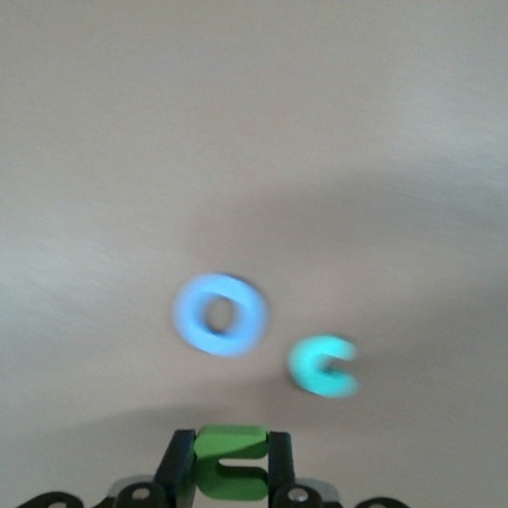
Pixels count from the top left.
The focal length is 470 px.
Across, is the curled blue letter at <206, 289> bigger than 0.7 inches?
Yes.
